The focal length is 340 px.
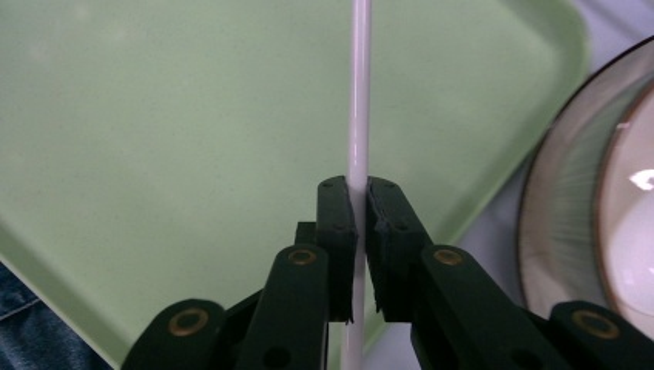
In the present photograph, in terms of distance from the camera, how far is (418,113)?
0.530 ft

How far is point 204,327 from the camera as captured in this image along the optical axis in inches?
2.07

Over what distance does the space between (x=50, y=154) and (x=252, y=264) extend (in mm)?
127

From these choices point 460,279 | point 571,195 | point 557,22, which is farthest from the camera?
point 557,22

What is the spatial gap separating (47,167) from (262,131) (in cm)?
12.1

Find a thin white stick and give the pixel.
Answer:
(358, 99)

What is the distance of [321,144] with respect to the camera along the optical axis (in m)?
0.165

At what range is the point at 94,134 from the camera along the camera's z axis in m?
0.178

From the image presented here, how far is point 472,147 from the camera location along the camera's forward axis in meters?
0.158

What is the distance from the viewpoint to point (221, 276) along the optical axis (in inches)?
6.56

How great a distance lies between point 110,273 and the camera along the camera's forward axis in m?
0.173

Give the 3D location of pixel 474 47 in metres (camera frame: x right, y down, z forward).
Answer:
(0.071, -0.066, 0.161)

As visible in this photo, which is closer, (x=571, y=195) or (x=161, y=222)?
(x=571, y=195)

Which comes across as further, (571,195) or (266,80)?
(266,80)

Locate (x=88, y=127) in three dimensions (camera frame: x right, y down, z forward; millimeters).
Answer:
(-128, -31, 179)

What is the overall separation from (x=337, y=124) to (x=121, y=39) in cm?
12.7

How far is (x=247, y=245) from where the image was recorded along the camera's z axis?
16.6 cm

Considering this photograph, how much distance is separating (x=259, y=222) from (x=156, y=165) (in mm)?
63
